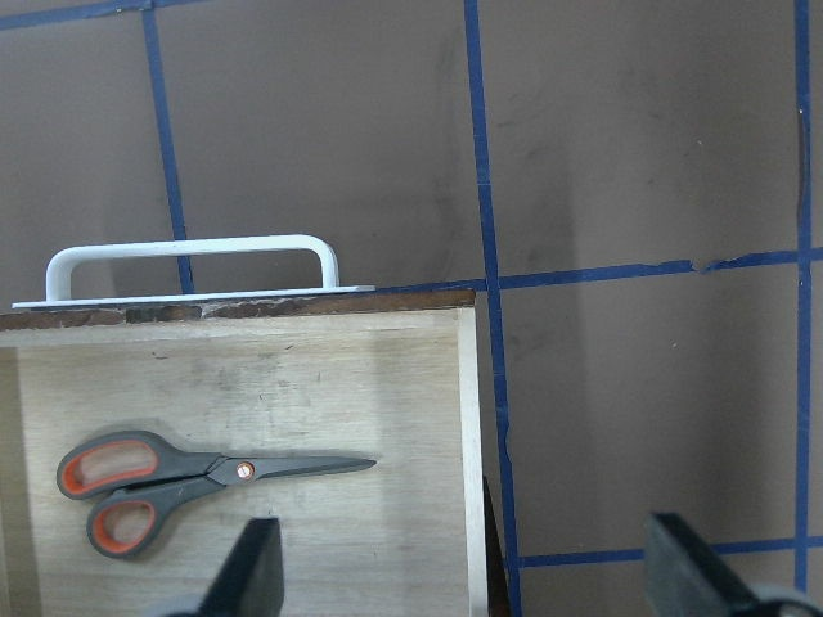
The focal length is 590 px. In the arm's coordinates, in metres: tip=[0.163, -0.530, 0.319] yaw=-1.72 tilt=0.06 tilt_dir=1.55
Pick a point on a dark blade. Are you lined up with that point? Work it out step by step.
Dark blade: pixel (235, 469)
Spot straight below the gripper: (454, 368)
Error right in the picture ≈ -0.136 m
Error up in the picture ≈ -0.062 m
Picture right, in the arm's axes = (cos(yaw), sin(yaw)) = (cos(-1.72), sin(-1.72)) = (-0.149, -0.989)
Picture up, in the arm's axes = (-sin(yaw), cos(yaw)) = (0.989, -0.149)
Move = error right × picture right + error up × picture up = -0.136 × (-0.149, -0.989) + (-0.062) × (0.989, -0.149) = (-0.041, 0.144) m
Target = tip + move = (0.163, -0.530) + (-0.041, 0.144) = (0.122, -0.386) m
Length of the move = √((-0.041)² + 0.144²) = 0.150 m
Lined up (within 0.02 m)? 0.150 ≥ 0.02, so no
